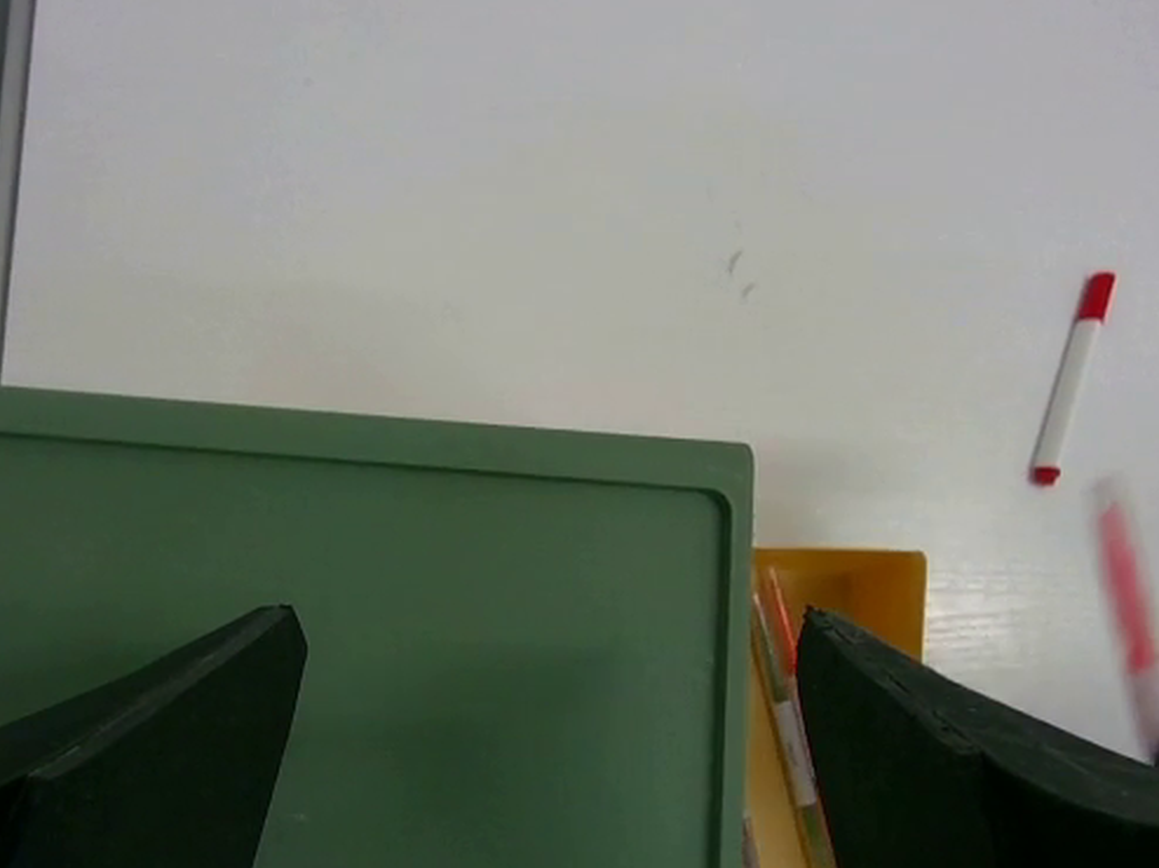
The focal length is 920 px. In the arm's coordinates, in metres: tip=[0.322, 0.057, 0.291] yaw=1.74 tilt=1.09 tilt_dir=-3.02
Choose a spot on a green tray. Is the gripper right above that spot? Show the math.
Green tray: at (456, 761)
Spot straight below the gripper: (523, 656)
Error right in the picture ≈ -0.015 m
Error up in the picture ≈ -0.024 m
Picture right, in the arm's axes = (cos(yaw), sin(yaw)) = (cos(1.74), sin(1.74)) = (-0.168, 0.986)
Picture up, in the arm's axes = (-sin(yaw), cos(yaw)) = (-0.986, -0.168)
Move = error right × picture right + error up × picture up = -0.015 × (-0.168, 0.986) + (-0.024) × (-0.986, -0.168) = (0.026, -0.011) m
New position = tip + move = (0.322, 0.057) + (0.026, -0.011) = (0.348, 0.046) m
Distance to move = √(0.026² + (-0.011)²) = 0.028 m
Lined up (within 0.02 m)? 0.028 ≥ 0.02, so no
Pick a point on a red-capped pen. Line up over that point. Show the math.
Red-capped pen: at (1068, 374)
Spot straight below the gripper: (523, 656)
Error right in the picture ≈ 0.295 m
Error up in the picture ≈ 0.160 m
Picture right, in the arm's axes = (cos(yaw), sin(yaw)) = (cos(1.74), sin(1.74)) = (-0.168, 0.986)
Picture up, in the arm's axes = (-sin(yaw), cos(yaw)) = (-0.986, -0.168)
Move = error right × picture right + error up × picture up = 0.295 × (-0.168, 0.986) + 0.160 × (-0.986, -0.168) = (-0.207, 0.264) m
New position = tip + move = (0.322, 0.057) + (-0.207, 0.264) = (0.115, 0.321) m
Distance to move = √((-0.207)² + 0.264²) = 0.335 m
Lined up already (within 0.02 m)? 0.335 ≥ 0.02, so no
